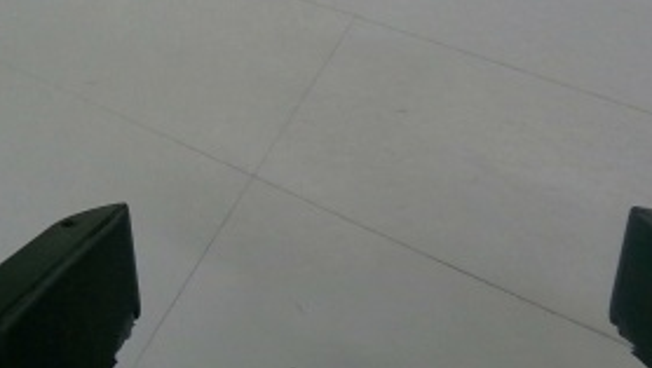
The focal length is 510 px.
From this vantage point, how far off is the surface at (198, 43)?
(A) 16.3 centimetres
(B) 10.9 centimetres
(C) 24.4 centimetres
C
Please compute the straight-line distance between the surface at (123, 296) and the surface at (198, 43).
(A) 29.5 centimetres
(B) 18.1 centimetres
B
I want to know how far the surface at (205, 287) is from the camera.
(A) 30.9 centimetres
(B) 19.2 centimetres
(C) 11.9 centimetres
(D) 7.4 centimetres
B
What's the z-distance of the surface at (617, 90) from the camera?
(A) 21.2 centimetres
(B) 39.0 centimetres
A
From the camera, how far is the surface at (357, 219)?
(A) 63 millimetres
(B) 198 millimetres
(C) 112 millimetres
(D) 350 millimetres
B
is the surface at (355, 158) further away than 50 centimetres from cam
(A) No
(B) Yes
A
